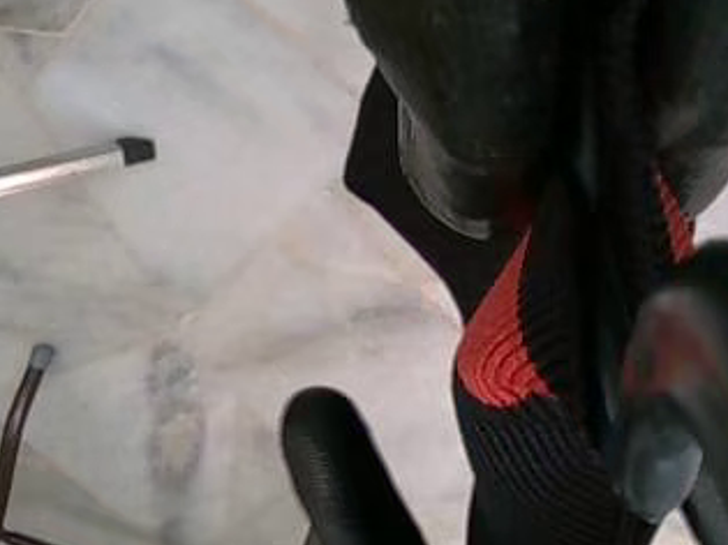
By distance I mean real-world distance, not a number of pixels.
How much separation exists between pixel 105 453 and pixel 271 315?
34.7 cm

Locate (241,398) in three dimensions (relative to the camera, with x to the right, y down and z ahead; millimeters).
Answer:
(-142, 148, 1111)

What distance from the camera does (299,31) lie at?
0.871 meters

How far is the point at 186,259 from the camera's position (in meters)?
1.034

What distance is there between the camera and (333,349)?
103.7 centimetres

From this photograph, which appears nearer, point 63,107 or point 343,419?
point 343,419

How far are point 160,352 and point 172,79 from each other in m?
0.335

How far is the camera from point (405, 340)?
100.3 centimetres

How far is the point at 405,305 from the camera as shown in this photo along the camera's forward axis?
38.60 inches

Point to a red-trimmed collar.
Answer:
(530, 359)

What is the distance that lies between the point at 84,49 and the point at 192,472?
0.535 meters

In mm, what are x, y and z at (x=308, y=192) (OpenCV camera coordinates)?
(-54, -81, 948)

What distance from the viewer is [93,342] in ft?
3.716

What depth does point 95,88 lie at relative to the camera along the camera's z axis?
0.967 m

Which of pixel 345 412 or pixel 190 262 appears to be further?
pixel 190 262

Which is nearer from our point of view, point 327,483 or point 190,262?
point 327,483

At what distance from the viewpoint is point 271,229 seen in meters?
0.983

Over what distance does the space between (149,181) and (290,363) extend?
25.0 centimetres
